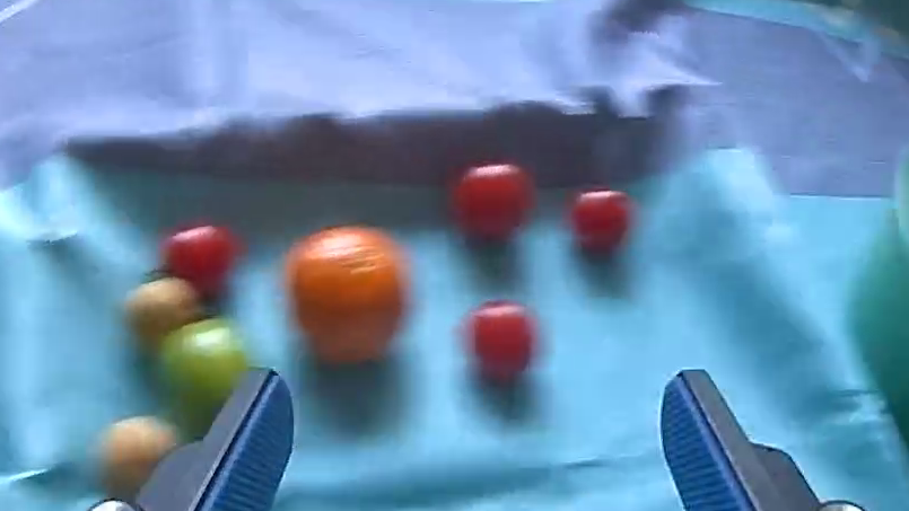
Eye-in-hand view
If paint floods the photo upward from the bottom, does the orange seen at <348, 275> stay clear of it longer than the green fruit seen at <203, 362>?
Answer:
Yes
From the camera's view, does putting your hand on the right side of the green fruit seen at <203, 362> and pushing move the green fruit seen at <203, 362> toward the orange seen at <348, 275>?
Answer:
No
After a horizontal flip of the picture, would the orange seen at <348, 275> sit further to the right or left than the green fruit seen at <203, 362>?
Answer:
Left
